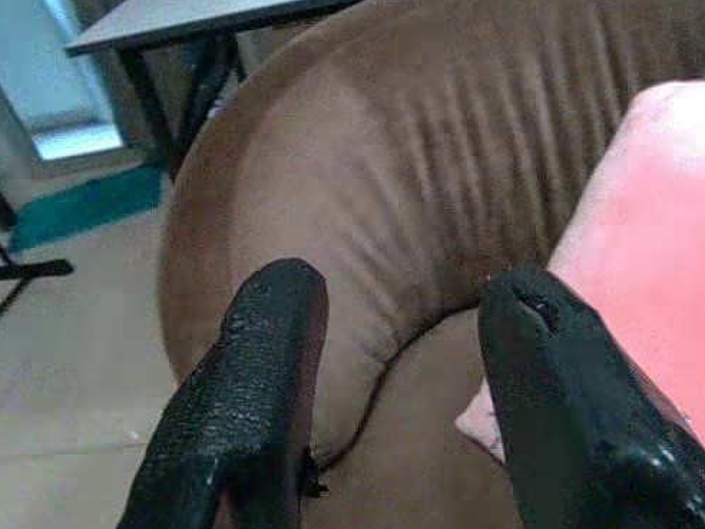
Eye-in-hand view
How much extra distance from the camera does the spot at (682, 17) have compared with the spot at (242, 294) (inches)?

20.3 inches.

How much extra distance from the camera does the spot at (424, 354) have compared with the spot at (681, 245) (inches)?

10.3 inches.

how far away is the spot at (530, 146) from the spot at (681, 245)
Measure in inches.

10.2 inches.

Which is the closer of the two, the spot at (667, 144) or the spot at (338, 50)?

The spot at (667, 144).

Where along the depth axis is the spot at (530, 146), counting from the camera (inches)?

25.8 inches.

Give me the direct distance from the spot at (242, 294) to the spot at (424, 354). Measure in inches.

24.1 inches.

